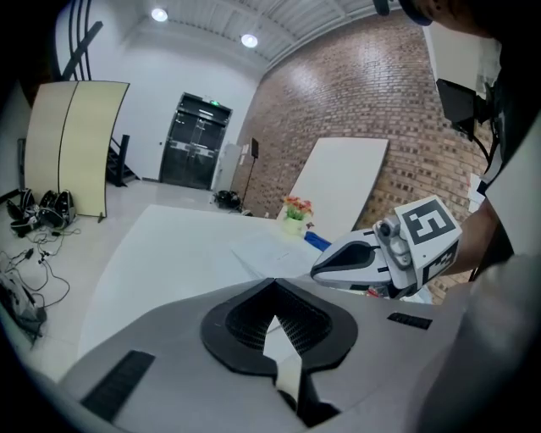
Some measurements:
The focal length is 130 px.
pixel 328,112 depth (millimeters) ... 1437
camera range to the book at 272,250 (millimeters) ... 429
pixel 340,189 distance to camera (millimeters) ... 1125
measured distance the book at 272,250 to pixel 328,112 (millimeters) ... 2076
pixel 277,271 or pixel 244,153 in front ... pixel 277,271
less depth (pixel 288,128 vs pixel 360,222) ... pixel 360,222
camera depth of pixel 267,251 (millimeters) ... 417
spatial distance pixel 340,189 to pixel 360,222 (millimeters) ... 384
